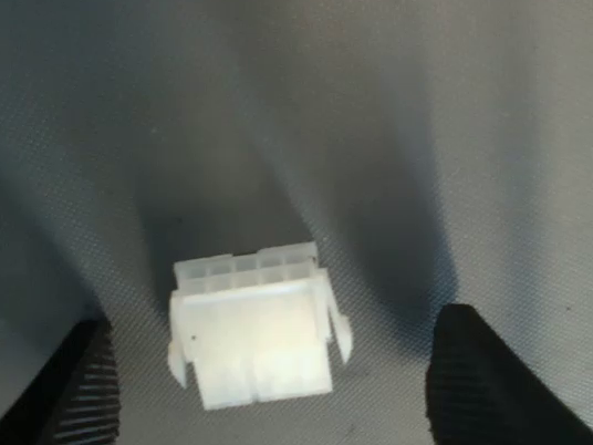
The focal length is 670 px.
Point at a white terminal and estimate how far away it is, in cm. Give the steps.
Pixel: (252, 327)
Edges: (171, 339), (342, 314)
Span in pixels = √((342 - 171)² + (339 - 314)²) = 173 px
True span ≈ 3.0 cm
Distance from the camera = focal length × true span / span in pixels = 670 × 3.0 / 173 = 11.6 cm
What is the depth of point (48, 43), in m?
0.098
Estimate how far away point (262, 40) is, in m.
0.100
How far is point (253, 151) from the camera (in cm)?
10.9
